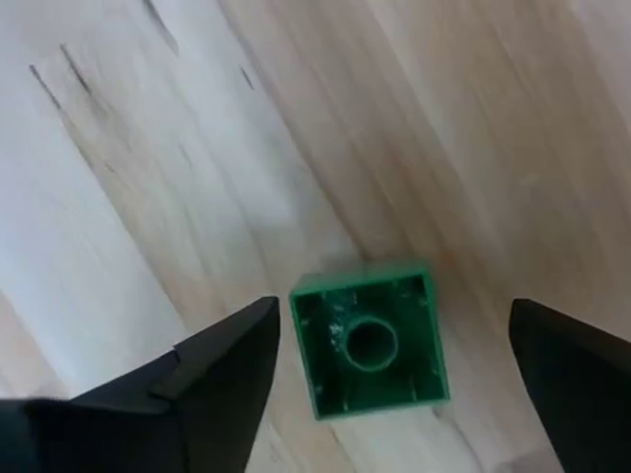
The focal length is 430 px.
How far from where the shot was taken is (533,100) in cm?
10.5

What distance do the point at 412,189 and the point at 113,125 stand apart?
0.271ft

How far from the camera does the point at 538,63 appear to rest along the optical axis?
103 mm

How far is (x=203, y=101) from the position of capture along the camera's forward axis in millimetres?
117

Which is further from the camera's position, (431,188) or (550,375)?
(431,188)

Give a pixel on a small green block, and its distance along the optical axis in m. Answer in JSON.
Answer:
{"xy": [367, 338], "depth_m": 0.100}

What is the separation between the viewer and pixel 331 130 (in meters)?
0.113

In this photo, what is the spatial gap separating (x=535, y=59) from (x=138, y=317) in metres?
0.129

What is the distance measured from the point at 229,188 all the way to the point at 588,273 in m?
0.100

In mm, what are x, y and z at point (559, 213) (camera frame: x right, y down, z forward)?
(65, -6, 107)

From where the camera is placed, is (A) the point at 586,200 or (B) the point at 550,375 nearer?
(B) the point at 550,375

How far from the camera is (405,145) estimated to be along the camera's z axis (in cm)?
11.1

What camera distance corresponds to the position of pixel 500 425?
117 mm

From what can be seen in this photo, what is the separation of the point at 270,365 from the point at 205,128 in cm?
6.5

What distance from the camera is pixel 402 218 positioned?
113mm

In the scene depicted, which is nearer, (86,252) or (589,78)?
(589,78)

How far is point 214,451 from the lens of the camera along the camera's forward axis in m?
0.071

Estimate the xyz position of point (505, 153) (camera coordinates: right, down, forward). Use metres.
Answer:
(0.050, -0.022, 0.107)
